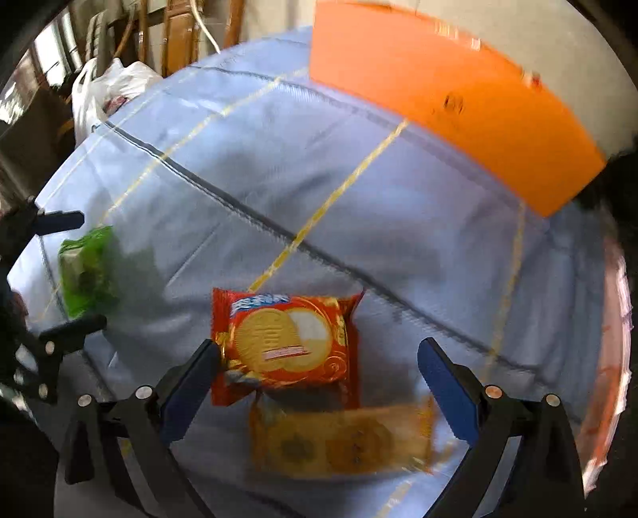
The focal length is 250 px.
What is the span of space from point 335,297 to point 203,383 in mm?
98

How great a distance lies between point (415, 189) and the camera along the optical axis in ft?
0.644

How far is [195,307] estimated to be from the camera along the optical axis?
15.1cm

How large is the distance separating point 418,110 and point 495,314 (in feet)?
0.709

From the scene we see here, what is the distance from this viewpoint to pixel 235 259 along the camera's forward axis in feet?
0.538

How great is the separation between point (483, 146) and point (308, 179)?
0.191 metres

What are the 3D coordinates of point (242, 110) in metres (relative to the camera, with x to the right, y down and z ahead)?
(-0.088, -0.176, 0.219)

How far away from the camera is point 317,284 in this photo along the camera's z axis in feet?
0.532

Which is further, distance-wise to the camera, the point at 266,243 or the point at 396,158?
the point at 396,158

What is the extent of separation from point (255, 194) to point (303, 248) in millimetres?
61

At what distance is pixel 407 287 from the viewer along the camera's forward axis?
167 millimetres

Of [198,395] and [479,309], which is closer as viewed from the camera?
[198,395]

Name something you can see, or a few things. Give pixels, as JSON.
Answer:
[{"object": "red biscuit packet", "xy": [285, 345]}, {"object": "yellow packet", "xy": [343, 442]}]

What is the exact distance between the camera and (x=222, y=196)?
17.9 cm

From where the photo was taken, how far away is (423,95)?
18.9 cm

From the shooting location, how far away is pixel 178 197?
0.176 metres

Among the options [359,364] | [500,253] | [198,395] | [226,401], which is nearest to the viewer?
[198,395]

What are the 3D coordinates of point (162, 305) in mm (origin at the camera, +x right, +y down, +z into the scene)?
(-115, 25, 149)
